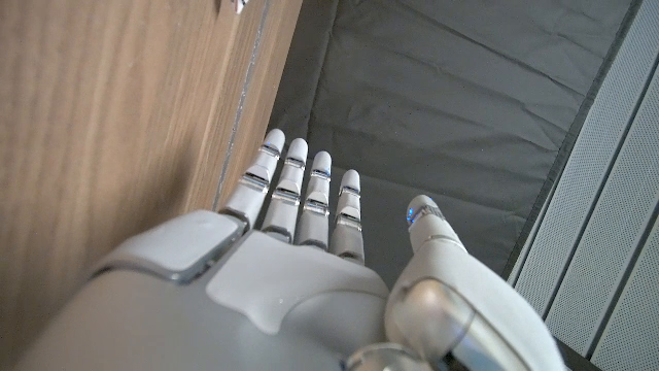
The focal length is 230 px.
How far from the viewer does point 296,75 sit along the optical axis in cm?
53.6

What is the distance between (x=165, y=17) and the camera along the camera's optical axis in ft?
0.390

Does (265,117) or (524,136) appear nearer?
(265,117)

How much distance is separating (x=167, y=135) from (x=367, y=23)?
54.3 centimetres

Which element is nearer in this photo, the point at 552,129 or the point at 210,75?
the point at 210,75

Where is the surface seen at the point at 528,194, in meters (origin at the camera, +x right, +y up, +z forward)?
(0.608, -0.002, 0.712)

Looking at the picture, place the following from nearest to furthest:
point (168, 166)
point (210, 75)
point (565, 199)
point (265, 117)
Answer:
point (168, 166) < point (210, 75) < point (265, 117) < point (565, 199)

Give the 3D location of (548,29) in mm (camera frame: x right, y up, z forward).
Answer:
(571, 403, 608)

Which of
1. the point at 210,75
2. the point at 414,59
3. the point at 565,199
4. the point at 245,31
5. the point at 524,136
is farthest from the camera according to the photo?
the point at 565,199

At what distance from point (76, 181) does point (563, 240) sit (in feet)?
5.424

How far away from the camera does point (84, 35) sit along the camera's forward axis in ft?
0.273

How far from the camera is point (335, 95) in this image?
0.559 meters

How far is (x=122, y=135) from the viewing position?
0.113 meters

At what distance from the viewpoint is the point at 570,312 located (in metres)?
1.070

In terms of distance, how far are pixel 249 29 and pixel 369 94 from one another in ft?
1.244

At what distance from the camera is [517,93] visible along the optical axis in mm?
632

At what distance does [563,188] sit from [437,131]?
1.048 m

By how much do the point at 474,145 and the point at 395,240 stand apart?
33.1 cm

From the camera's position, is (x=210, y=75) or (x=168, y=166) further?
(x=210, y=75)

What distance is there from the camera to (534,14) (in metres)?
0.595

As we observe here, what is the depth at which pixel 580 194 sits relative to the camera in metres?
1.126

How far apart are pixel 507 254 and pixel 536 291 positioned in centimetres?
71.8

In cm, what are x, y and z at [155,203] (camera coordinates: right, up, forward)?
(-12.6, -0.6, 16.2)
